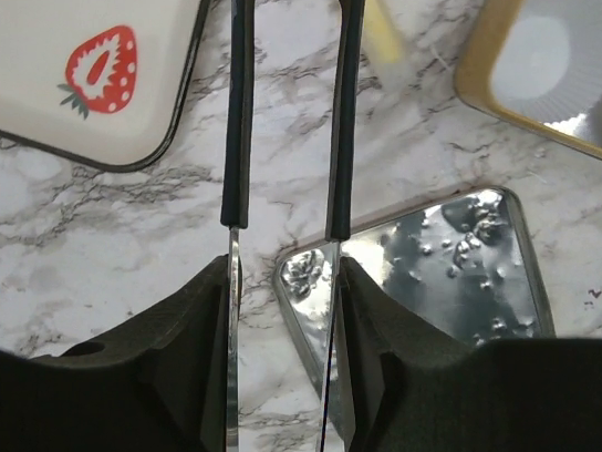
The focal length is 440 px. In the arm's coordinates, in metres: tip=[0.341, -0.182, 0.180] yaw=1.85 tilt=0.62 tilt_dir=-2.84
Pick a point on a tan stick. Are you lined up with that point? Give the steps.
Tan stick: at (374, 17)
Going straight down, the gripper lands at: (299, 179)
Offset right in the image ≈ 0.046 m
Offset up in the image ≈ 0.103 m
Image right, in the arm's axes = (cos(yaw), sin(yaw)) = (cos(1.85), sin(1.85)) = (-0.276, 0.961)
Image up, in the arm's axes = (-sin(yaw), cos(yaw)) = (-0.961, -0.276)
Move = offset right · image right + offset up · image up = 0.046 · (-0.276, 0.961) + 0.103 · (-0.961, -0.276) = (-0.112, 0.016) m
New position = tip + move = (0.341, -0.182) + (-0.112, 0.016) = (0.229, -0.166) m
Distance to move = √((-0.112)² + 0.016²) = 0.113 m
Lined up (within 0.02 m)? 0.113 ≥ 0.02, so no
